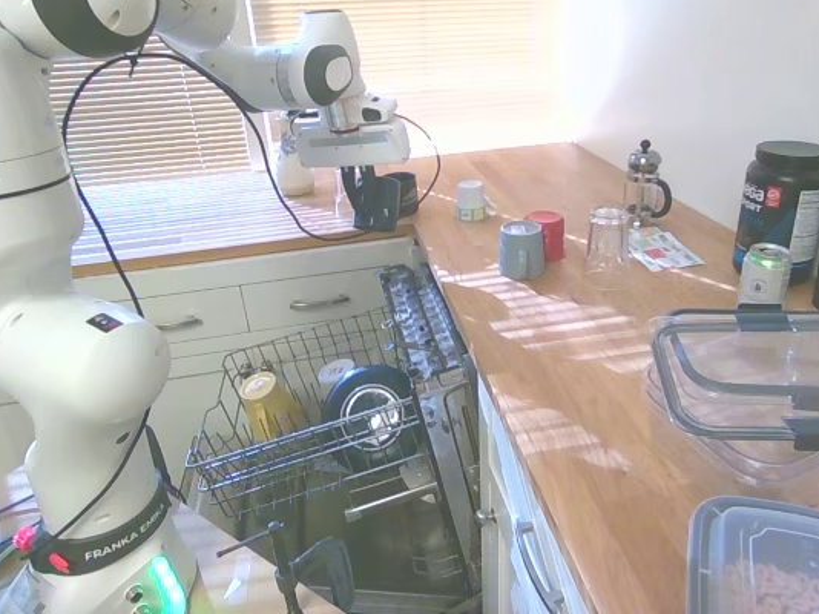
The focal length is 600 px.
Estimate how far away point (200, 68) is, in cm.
81.0
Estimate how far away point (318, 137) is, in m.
1.020
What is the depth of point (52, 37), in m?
0.488
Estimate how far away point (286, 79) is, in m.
0.846
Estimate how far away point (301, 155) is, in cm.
104.3
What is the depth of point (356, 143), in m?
1.006
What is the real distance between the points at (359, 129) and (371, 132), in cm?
2.2
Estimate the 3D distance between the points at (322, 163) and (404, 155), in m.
0.152
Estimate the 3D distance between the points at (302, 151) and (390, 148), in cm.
16.1
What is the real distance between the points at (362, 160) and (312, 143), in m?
0.094
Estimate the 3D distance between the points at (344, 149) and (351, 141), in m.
0.020
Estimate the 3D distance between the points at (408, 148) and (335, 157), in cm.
13.1
